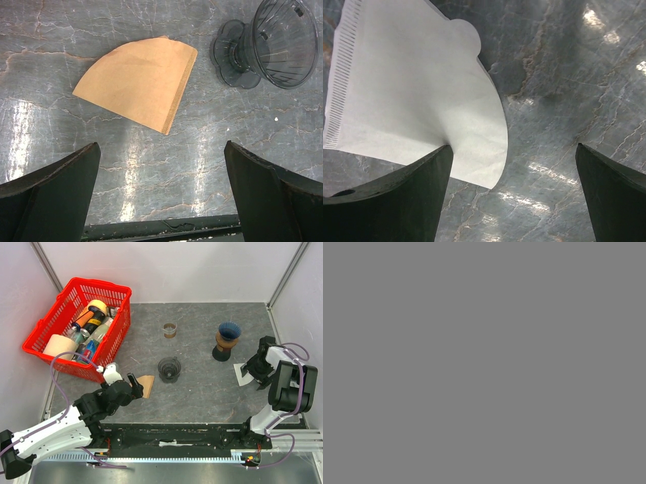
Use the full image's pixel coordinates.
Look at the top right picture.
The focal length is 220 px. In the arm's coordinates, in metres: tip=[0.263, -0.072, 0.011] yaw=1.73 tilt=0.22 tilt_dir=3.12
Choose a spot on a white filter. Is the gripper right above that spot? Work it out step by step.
White filter: at (412, 87)
Spot straight below the gripper: (513, 146)
Offset right in the image ≈ -0.052 m
Offset up in the image ≈ 0.051 m
Image right, in the arm's axes = (cos(yaw), sin(yaw)) = (cos(1.73), sin(1.73)) = (-0.159, 0.987)
Image up, in the arm's axes = (-sin(yaw), cos(yaw)) = (-0.987, -0.159)
Move = offset right × image right + offset up × image up = -0.052 × (-0.159, 0.987) + 0.051 × (-0.987, -0.159) = (-0.042, -0.059) m
Target = tip + move = (0.263, -0.072) + (-0.042, -0.059) = (0.221, -0.131) m
Length of the move = √((-0.042)² + (-0.059)²) = 0.072 m
Lined up (within 0.02 m)? 0.072 ≥ 0.02, so no
